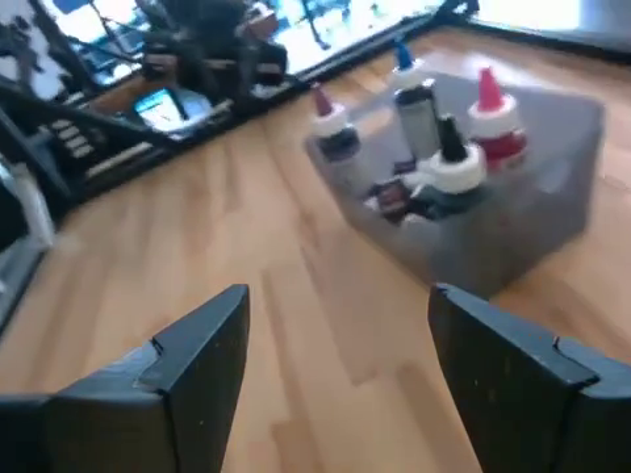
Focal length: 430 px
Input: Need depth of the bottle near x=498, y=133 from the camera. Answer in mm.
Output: Around 262 mm
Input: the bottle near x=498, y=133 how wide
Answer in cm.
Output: Around 2.8 cm
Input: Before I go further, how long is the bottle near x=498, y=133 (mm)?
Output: Around 61 mm
